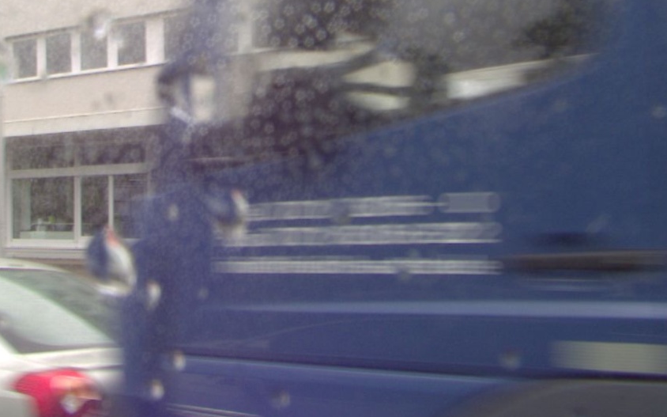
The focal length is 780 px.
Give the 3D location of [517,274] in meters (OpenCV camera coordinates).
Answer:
(0.36, 0.13, 1.67)

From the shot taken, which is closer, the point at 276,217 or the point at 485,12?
the point at 276,217

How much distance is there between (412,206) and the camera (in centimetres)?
160

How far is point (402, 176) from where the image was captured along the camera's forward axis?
5.53 ft

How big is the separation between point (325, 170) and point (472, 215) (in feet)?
1.24

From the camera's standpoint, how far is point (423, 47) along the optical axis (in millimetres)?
3663

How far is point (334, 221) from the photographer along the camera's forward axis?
183cm

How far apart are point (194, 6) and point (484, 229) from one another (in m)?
0.97

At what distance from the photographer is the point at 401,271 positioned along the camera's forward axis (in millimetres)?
1592

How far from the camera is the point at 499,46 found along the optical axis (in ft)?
12.4

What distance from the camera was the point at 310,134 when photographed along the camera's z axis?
166 cm

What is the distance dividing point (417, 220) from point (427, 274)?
4.5 inches

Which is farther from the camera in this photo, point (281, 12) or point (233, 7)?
point (233, 7)

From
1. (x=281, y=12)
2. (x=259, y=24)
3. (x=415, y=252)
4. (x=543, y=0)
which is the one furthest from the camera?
(x=543, y=0)

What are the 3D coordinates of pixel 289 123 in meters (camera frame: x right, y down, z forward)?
(-0.10, -0.18, 1.76)

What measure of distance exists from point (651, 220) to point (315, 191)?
680 millimetres

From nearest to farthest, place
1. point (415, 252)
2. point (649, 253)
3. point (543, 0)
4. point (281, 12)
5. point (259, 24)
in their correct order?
1. point (649, 253)
2. point (415, 252)
3. point (281, 12)
4. point (259, 24)
5. point (543, 0)

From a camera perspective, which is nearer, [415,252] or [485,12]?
[415,252]

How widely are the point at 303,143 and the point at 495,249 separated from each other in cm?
44

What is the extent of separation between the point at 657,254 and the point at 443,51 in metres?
2.46

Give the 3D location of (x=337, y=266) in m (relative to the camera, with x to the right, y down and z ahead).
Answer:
(0.00, 0.12, 1.75)

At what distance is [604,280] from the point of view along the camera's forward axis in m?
1.60

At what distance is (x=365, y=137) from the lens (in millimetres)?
1804
